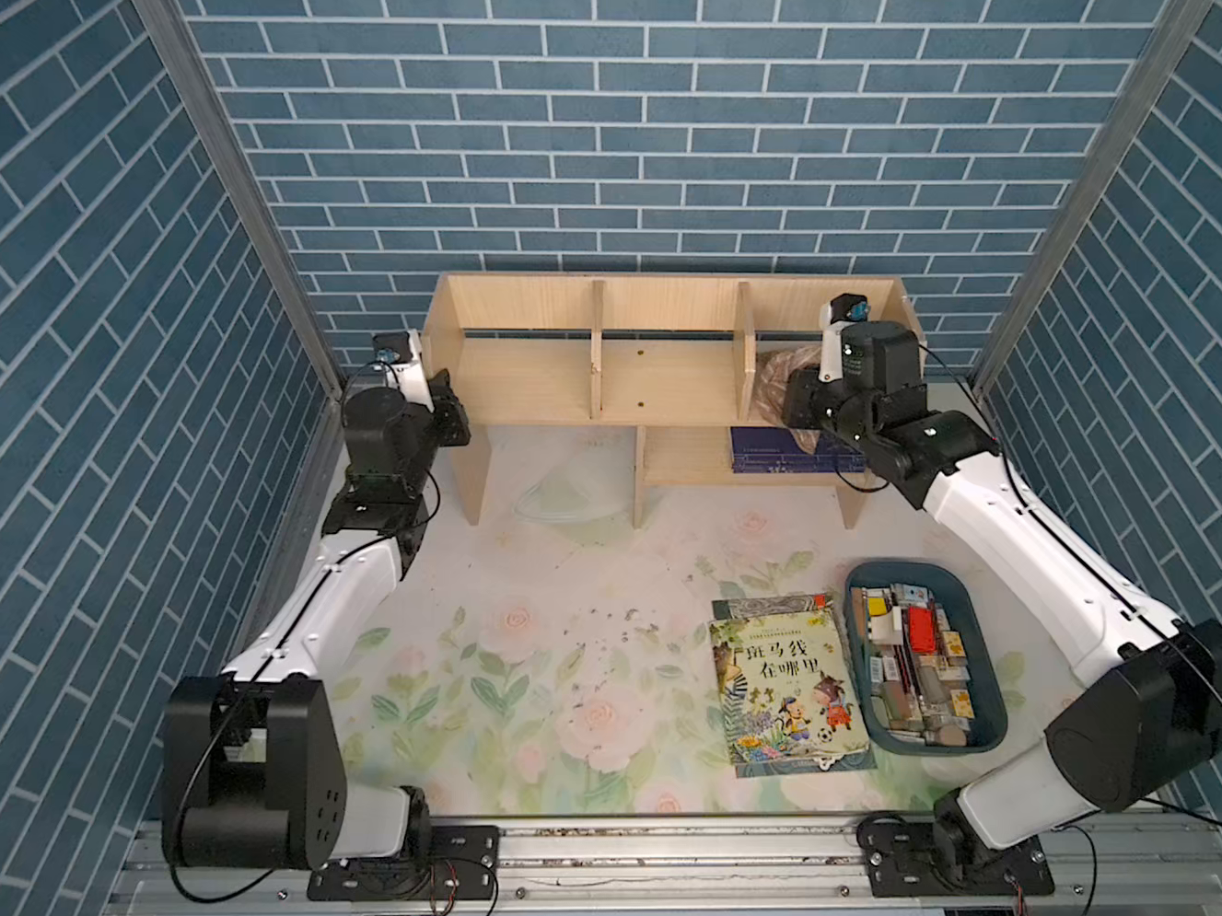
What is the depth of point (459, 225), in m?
1.03
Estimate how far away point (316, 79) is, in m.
0.86
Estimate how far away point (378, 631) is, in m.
0.92
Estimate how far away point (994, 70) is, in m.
0.86
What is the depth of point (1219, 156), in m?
0.77
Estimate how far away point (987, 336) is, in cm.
120.5
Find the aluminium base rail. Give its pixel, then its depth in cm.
(1185, 852), 77.4 cm
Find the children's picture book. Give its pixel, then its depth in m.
(791, 700), 0.860 m
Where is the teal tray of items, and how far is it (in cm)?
(929, 679), 86.1 cm
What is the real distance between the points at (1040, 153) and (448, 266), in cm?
88.8
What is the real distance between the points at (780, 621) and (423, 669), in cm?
48.2
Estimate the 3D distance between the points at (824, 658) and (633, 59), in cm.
80.6
